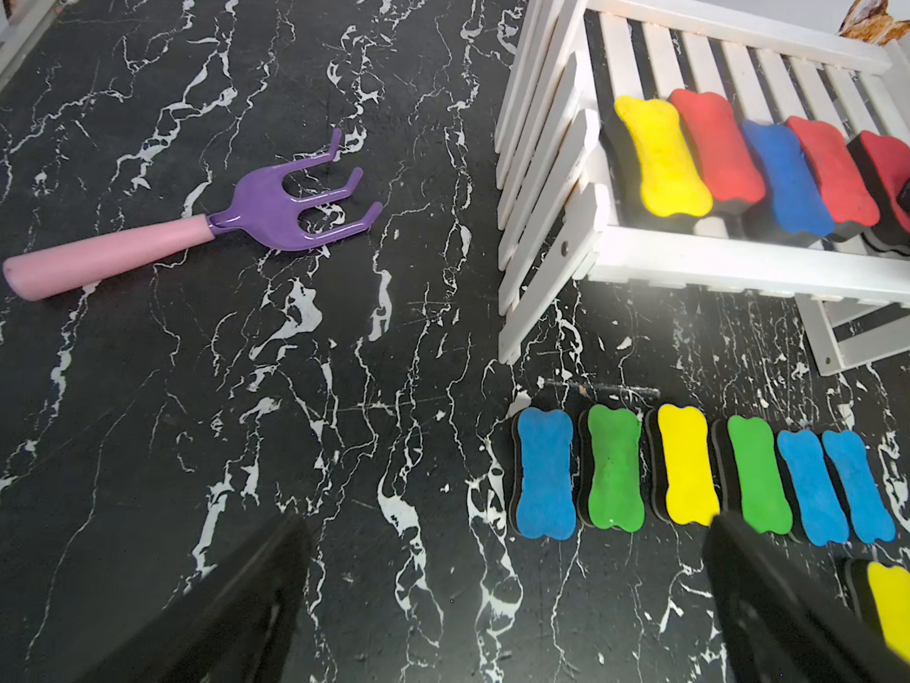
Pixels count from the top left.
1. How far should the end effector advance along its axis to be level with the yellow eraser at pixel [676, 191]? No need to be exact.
0.13 m
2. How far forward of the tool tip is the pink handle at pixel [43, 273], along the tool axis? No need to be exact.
0.16 m
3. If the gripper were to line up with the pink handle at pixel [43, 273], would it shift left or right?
left
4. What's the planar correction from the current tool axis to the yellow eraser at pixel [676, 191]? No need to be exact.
right by 0.08 m, up by 0.04 m
